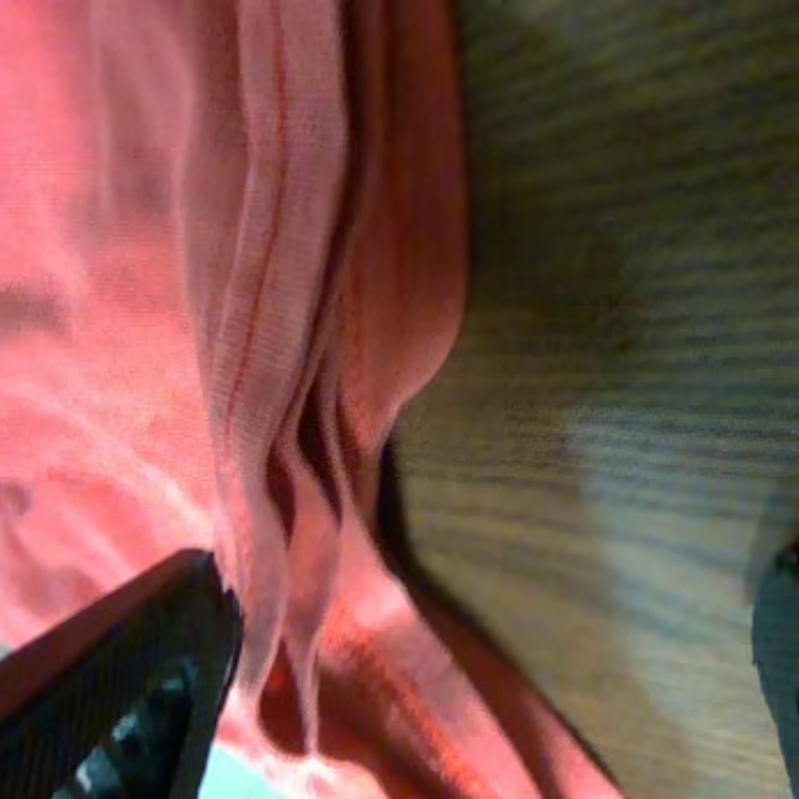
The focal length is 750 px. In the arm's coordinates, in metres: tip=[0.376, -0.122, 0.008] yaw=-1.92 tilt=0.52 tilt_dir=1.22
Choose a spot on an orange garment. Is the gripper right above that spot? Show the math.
Orange garment: at (116, 206)
Going straight down, the gripper lands at: (573, 584)
Offset right in the picture ≈ -0.081 m
Offset up in the picture ≈ 0.050 m
Picture right, in the arm's axes = (cos(yaw), sin(yaw)) = (cos(-1.92), sin(-1.92)) = (-0.342, -0.940)
Picture up, in the arm's axes = (-sin(yaw), cos(yaw)) = (0.940, -0.342)
Move = offset right · picture right + offset up · picture up = -0.081 · (-0.342, -0.940) + 0.050 · (0.940, -0.342) = (0.075, 0.059) m
New position = tip + move = (0.376, -0.122) + (0.075, 0.059) = (0.451, -0.063) m
Length of the move = √(0.075² + 0.059²) = 0.095 m
Lined up (within 0.02 m)? 0.095 ≥ 0.02, so no
